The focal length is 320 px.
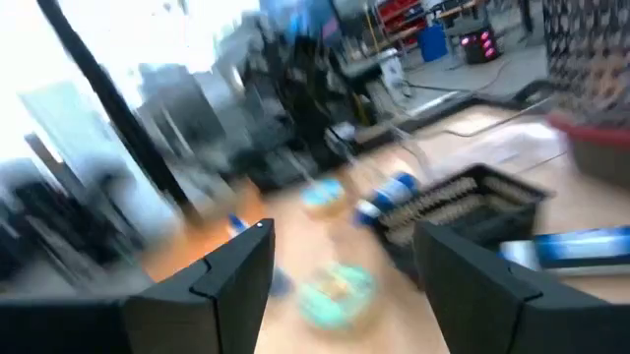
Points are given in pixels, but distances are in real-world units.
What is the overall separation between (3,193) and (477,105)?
6.161 feet

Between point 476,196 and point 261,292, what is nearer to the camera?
point 261,292

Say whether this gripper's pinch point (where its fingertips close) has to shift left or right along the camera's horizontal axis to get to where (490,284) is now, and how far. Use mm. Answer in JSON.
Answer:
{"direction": "right", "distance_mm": 26}

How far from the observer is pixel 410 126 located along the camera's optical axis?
75.3cm

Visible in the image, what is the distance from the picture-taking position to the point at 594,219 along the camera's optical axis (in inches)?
11.95

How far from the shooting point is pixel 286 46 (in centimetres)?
57.9

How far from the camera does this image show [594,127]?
1.013 feet

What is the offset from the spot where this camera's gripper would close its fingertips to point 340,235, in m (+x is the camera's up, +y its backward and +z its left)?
(-0.068, -0.381, -0.027)

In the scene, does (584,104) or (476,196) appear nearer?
(584,104)

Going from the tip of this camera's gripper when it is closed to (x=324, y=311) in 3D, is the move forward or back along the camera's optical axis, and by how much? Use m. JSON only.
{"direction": "forward", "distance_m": 0.209}

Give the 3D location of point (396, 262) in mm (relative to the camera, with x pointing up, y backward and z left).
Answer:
(-77, -296, -75)

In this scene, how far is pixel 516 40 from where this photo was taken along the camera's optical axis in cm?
422.1

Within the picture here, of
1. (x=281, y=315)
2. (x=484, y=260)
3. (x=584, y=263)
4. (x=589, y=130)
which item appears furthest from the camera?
(x=281, y=315)

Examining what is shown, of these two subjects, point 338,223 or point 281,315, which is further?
point 338,223

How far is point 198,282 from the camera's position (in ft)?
0.21

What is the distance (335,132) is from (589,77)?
523 millimetres

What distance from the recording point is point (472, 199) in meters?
0.39

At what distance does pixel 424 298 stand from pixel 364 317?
0.207 ft

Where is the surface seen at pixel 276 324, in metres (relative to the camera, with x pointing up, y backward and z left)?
(-0.171, -0.374, 0.046)

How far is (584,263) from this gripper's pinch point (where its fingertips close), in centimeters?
25.8

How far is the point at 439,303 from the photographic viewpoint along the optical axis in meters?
0.09

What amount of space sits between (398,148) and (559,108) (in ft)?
1.20

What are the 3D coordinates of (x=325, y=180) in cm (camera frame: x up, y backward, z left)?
(-0.4, -72.9, -2.2)

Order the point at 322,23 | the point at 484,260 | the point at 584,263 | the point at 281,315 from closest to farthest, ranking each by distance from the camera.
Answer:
the point at 484,260
the point at 584,263
the point at 281,315
the point at 322,23

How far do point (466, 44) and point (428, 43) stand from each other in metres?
0.91

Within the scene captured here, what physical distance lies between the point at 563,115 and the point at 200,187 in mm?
762

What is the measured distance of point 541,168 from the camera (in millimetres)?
410
